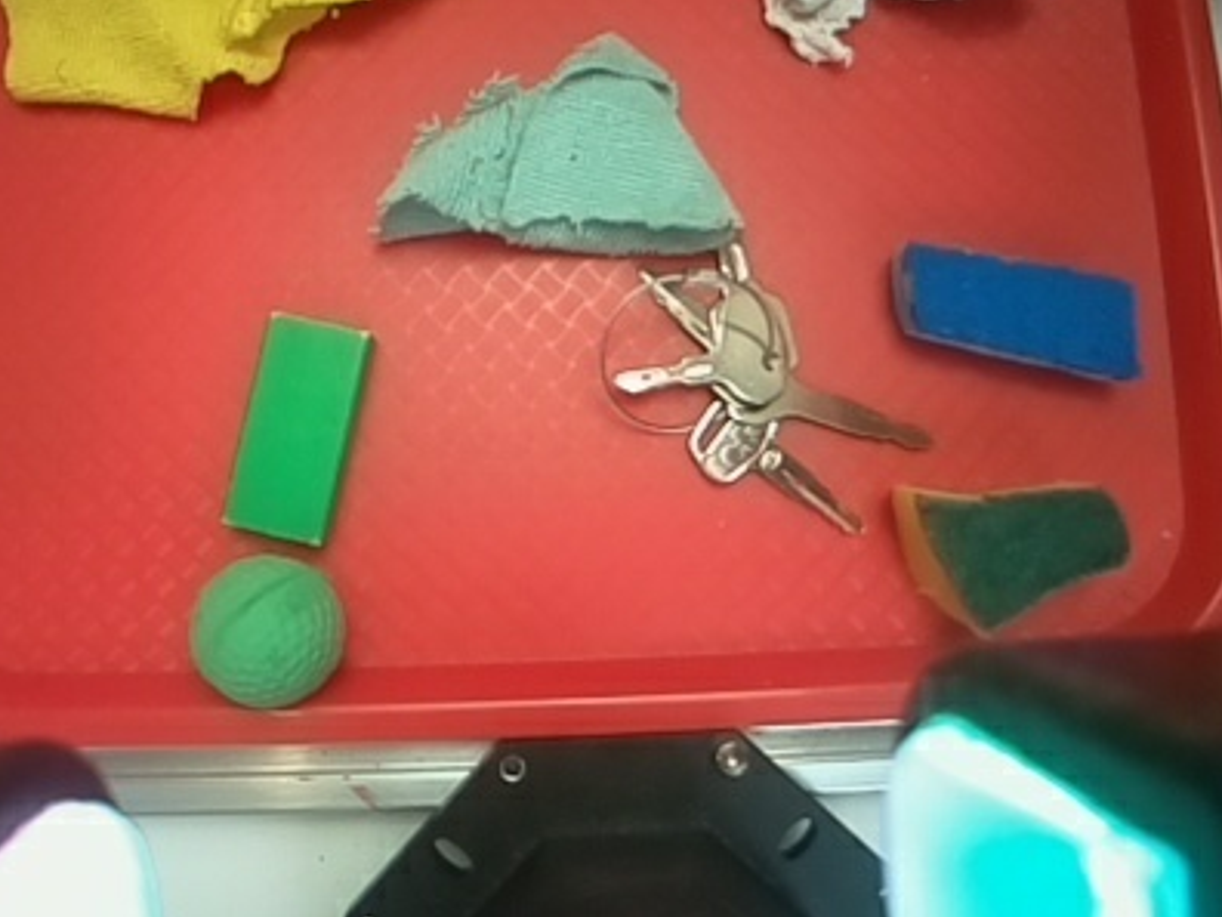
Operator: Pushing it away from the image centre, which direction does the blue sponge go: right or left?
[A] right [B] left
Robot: [A] right
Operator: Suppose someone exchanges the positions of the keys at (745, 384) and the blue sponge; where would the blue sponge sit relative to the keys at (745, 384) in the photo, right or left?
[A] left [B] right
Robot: [A] left
